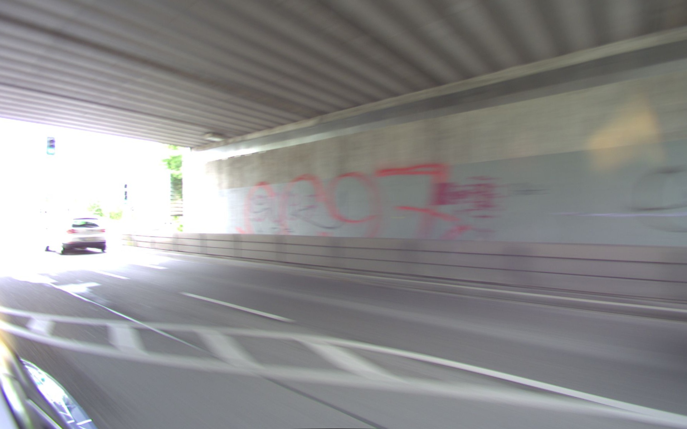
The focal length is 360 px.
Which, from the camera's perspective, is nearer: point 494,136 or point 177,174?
point 494,136

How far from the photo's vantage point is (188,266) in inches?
438

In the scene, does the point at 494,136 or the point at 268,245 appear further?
the point at 268,245

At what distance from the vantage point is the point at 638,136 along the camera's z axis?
23.1ft

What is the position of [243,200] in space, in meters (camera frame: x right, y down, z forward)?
(-4.07, -0.53, 15.39)

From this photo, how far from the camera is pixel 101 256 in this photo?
1515cm

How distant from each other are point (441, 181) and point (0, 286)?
10965mm

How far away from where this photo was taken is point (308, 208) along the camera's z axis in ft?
42.0

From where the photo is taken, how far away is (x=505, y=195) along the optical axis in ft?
28.3

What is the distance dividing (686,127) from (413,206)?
575 centimetres

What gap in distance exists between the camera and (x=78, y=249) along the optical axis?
47.2 ft

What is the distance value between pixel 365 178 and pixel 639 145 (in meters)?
6.61

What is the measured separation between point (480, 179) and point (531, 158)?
1.23 m

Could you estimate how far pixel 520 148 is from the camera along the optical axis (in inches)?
331

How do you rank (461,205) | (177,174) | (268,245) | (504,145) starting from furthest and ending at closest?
(177,174), (268,245), (461,205), (504,145)

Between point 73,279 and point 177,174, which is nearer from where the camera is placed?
point 73,279

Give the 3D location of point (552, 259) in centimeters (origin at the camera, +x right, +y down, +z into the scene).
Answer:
(353, 74, 587)

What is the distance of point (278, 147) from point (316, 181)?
245 cm

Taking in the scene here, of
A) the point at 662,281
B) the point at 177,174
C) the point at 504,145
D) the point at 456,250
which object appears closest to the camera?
the point at 662,281

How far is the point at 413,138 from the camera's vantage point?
10193 millimetres

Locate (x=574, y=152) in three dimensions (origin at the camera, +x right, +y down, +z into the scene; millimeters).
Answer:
(5087, -1275, 7686)

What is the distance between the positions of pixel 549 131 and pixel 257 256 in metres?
8.33

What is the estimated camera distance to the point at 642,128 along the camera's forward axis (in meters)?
7.03
